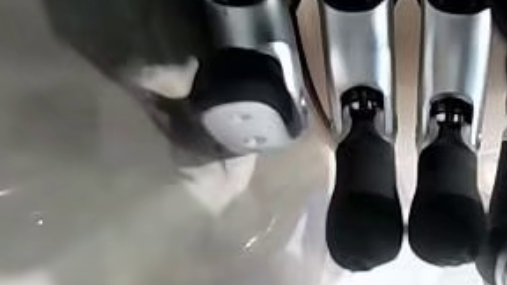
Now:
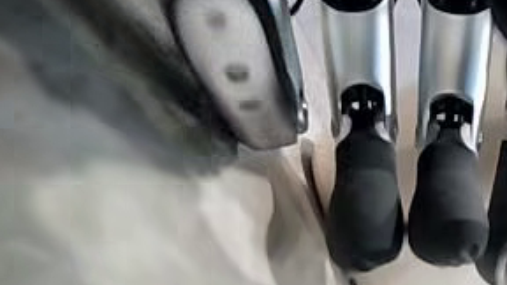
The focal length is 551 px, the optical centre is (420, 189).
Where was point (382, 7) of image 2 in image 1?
on the gripper
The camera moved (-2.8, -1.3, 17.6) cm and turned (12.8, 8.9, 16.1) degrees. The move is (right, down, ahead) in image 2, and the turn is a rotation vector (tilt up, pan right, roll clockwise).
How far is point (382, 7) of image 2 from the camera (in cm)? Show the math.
Match in image 1: it moves with the camera, so can't triangulate
Estimated depth ≈ 12.9 cm
